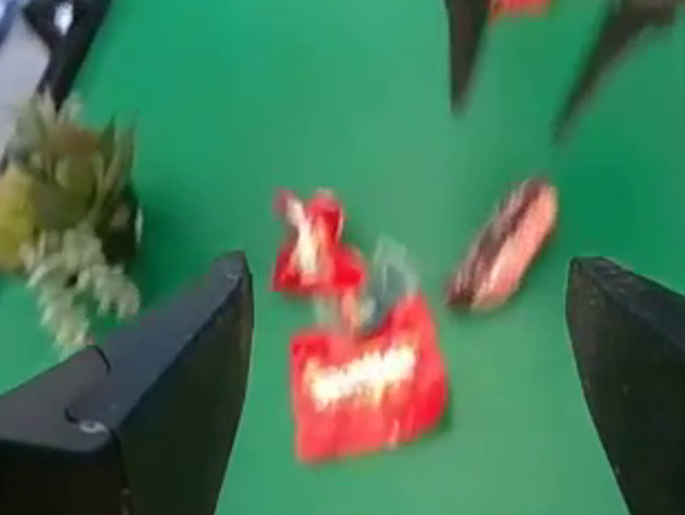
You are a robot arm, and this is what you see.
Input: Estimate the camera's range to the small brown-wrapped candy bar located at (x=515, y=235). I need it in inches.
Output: Approximately 15.7 in
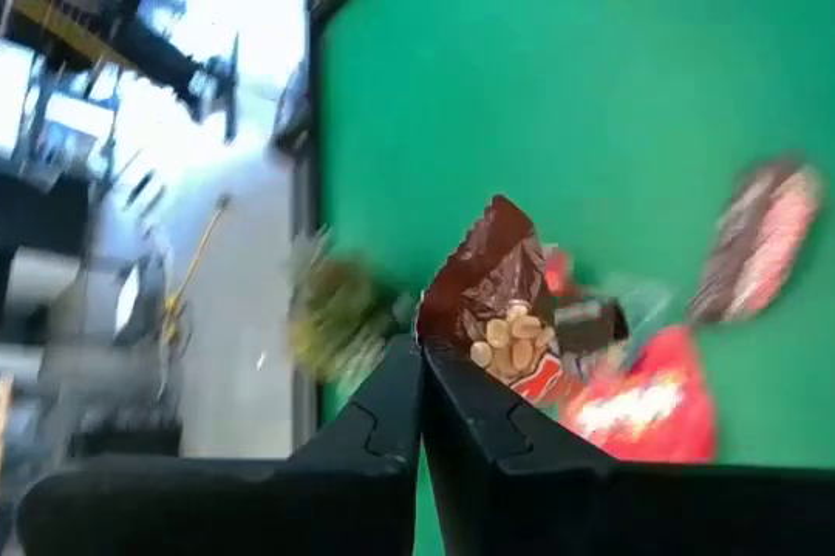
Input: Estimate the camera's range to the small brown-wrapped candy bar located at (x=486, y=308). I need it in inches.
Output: Approximately 4.6 in
